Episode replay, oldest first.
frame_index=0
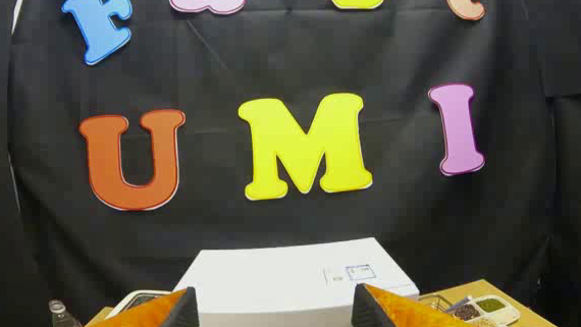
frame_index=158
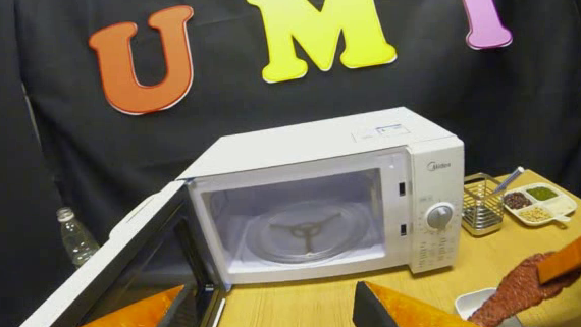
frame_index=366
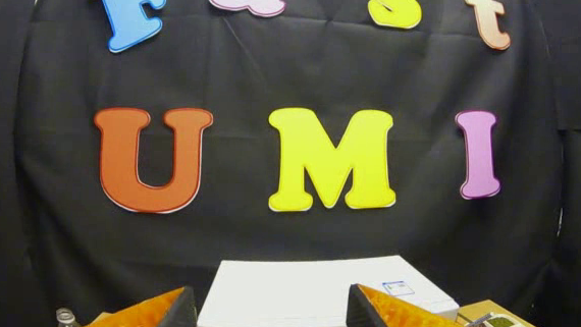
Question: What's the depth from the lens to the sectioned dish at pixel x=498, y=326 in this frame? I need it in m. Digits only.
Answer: 0.579

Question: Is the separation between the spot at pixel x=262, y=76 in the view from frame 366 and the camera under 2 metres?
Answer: Yes

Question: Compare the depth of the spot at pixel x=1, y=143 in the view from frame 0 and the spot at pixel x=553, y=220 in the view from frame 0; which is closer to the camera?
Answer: spot at pixel x=1, y=143 in the view from frame 0

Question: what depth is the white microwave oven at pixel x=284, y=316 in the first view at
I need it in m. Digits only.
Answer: 0.419

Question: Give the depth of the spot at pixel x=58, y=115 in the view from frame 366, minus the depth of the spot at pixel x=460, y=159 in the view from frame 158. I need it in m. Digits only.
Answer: 0.288

